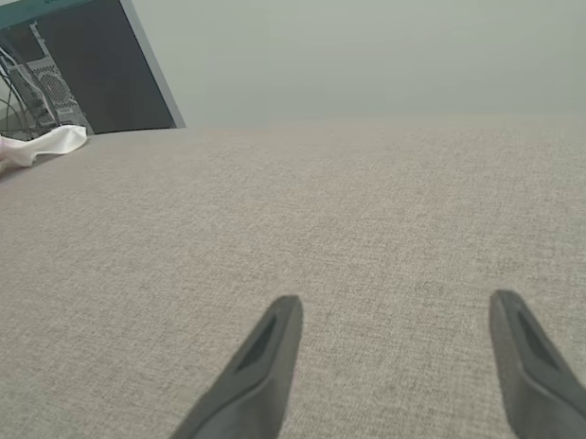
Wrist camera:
the point at (367, 391) distance from viewpoint (mm):
145
Euclidean distance the point at (201, 289) to the point at (295, 53) (mm):
585
the point at (295, 53) depth value (mm):
736
which nearer the point at (201, 289) or the point at (26, 98):
point at (201, 289)
the point at (165, 314) observed depth (mm):
215
lens-to-point at (285, 165) distance (mm):
326
the point at (222, 43) depth from viewpoint (mm):
794
spatial distance the point at (26, 98) to the point at (285, 165) (mm):
1293
